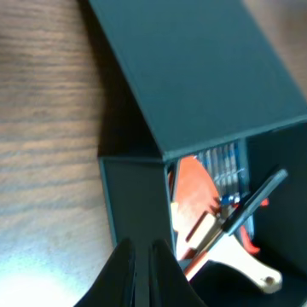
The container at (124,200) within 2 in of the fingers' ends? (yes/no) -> no
